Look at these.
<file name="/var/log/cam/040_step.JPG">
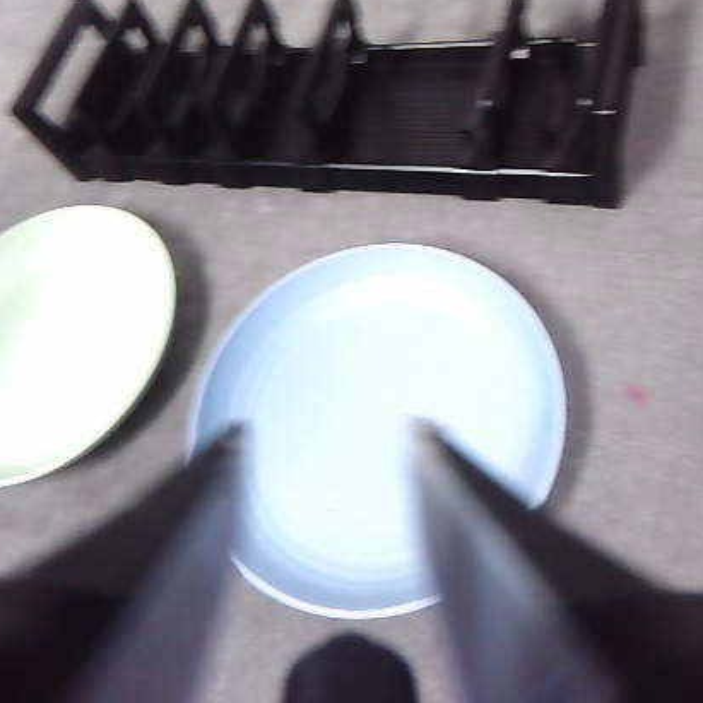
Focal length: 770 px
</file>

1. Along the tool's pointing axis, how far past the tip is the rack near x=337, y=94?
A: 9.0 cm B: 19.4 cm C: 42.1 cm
C: 42.1 cm
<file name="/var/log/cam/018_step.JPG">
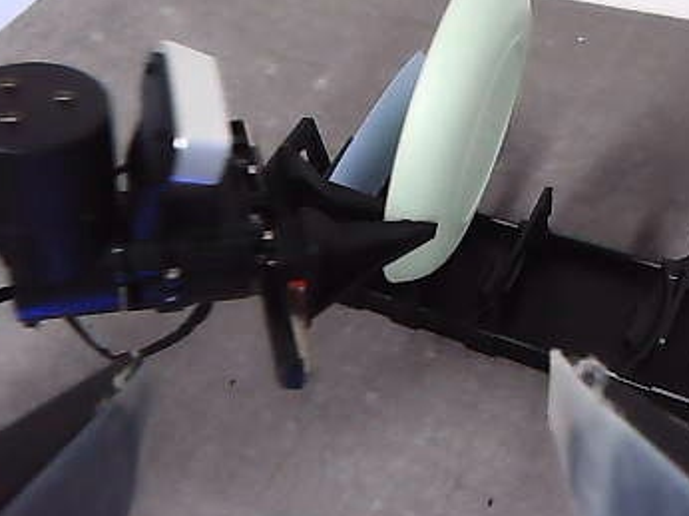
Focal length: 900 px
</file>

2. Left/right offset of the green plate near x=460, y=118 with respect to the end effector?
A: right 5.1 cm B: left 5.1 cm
A: right 5.1 cm
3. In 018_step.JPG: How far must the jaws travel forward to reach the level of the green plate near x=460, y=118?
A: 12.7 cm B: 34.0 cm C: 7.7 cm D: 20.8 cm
B: 34.0 cm
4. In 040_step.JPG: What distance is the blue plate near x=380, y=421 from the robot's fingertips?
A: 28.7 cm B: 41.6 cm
A: 28.7 cm
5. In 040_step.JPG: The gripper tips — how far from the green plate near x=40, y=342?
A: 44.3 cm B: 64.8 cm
A: 44.3 cm
